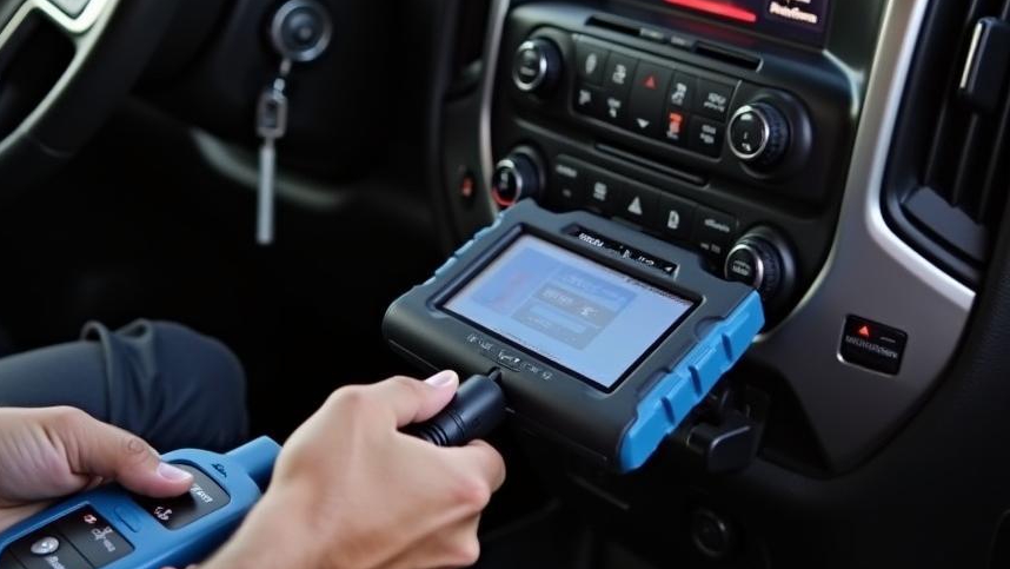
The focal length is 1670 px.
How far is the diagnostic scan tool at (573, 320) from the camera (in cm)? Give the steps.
Opposite edges: (454, 251), (705, 399)
Real size across the view ≈ 18.8 cm
Size in pixels = sqrt((705 - 454)^2 + (399 - 251)^2) = 291 px
Distance from the camera = focal length * real size / size in pixels = 1670 * 18.8 / 291 = 107.9 cm
